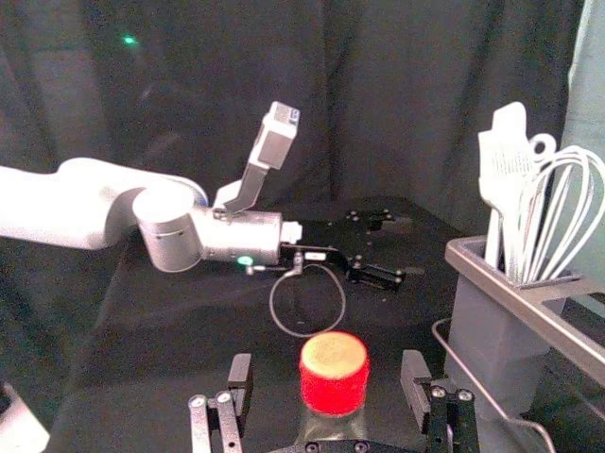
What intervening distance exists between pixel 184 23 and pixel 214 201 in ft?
1.116

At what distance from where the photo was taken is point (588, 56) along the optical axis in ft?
2.358

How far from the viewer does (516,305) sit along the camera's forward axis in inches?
8.55

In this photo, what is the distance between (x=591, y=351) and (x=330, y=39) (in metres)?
0.686

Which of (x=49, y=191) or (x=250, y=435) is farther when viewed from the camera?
(x=49, y=191)

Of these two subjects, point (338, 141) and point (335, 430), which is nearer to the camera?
point (335, 430)

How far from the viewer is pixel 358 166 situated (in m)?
0.839

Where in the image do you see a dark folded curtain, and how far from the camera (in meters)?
(397, 84), 0.771 meters

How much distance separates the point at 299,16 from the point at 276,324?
0.548 meters

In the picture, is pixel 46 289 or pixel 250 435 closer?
pixel 250 435

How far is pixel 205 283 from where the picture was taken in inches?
20.84

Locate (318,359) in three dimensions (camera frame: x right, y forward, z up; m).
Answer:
(0.007, 0.160, -0.057)

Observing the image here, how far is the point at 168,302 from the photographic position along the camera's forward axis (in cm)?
48.9

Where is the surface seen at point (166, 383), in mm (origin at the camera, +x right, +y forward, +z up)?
(-133, 365, -154)

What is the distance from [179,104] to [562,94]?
76.7 cm

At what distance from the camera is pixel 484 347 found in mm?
265

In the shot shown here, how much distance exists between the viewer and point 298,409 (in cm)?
33.9

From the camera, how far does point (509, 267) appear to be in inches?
9.72
